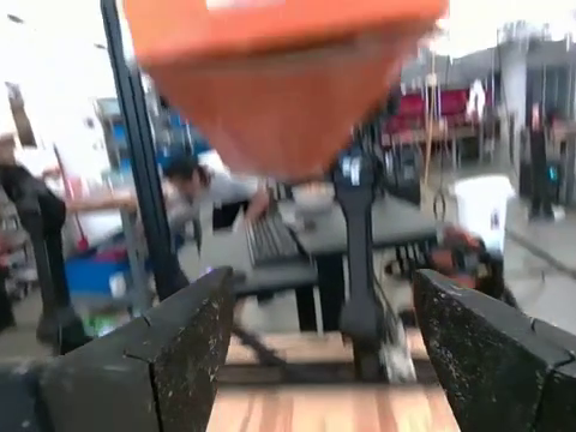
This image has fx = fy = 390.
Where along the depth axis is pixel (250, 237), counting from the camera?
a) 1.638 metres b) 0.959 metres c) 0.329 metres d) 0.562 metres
a) 1.638 metres
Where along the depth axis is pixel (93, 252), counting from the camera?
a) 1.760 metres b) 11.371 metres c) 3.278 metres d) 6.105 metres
c) 3.278 metres
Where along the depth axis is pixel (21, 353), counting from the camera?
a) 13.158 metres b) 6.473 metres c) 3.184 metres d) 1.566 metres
c) 3.184 metres
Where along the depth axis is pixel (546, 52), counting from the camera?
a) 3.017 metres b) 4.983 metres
b) 4.983 metres
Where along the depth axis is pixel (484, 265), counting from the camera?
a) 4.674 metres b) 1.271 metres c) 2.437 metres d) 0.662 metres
c) 2.437 metres
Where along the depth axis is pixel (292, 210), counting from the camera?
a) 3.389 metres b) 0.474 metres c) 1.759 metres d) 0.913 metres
c) 1.759 metres
